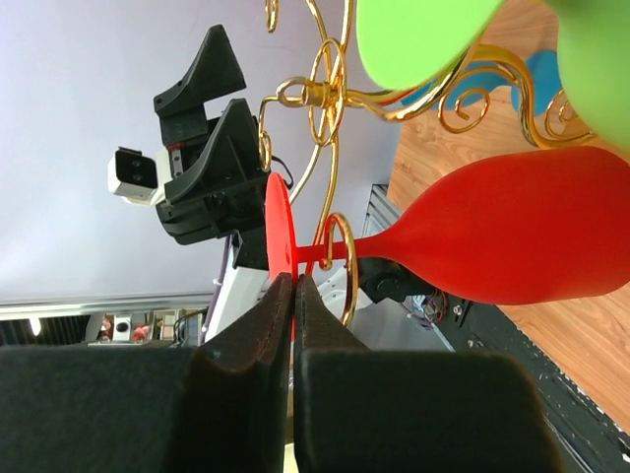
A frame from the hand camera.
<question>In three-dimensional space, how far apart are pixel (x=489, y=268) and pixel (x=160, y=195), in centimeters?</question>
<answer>About 34.0 centimeters.</answer>
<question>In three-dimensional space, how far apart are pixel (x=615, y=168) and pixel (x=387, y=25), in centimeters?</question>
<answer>About 13.5 centimeters.</answer>
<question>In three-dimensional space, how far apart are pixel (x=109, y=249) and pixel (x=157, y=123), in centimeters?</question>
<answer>About 30.0 centimeters.</answer>
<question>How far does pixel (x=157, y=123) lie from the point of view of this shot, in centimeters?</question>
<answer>About 72.7 centimeters.</answer>
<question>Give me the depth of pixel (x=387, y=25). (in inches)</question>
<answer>About 4.4 inches.</answer>
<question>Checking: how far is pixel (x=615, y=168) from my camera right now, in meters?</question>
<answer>About 0.173 meters.</answer>
